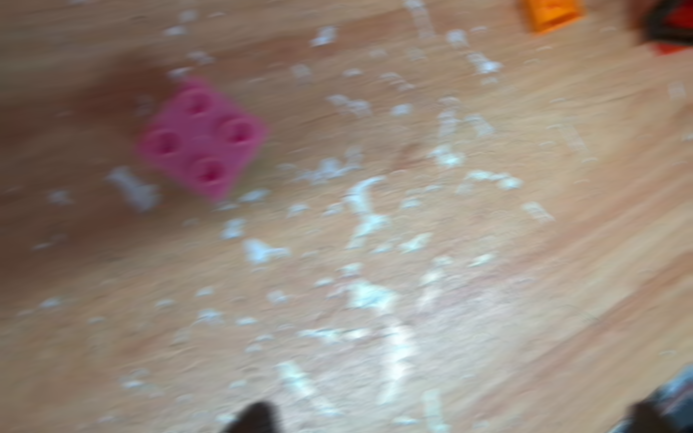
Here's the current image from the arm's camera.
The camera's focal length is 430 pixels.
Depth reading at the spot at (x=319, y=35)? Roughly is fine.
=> ~22 centimetres.
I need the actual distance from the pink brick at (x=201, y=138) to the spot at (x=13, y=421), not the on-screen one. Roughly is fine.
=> ~12 centimetres.
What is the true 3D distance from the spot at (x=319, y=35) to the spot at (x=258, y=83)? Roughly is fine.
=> ~4 centimetres.
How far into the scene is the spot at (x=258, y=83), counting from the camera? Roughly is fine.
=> ~21 centimetres.
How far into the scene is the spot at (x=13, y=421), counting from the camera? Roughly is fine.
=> ~20 centimetres.
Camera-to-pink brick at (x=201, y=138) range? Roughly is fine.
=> ~17 centimetres.
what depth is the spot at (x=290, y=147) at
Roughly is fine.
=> ~22 centimetres.
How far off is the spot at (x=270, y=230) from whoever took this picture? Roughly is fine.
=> ~22 centimetres.
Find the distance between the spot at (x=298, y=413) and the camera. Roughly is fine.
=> ~22 centimetres.
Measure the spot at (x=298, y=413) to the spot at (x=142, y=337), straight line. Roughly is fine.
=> ~7 centimetres.
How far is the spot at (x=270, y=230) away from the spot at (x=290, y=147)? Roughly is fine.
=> ~4 centimetres.
